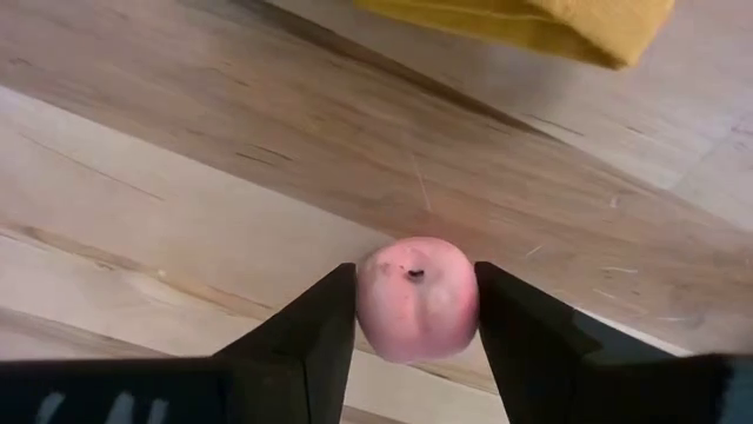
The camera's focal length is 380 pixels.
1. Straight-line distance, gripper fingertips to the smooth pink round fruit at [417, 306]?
2.0 cm
